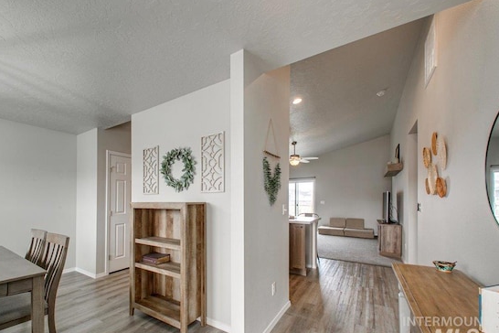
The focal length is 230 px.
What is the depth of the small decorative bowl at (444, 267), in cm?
158.8
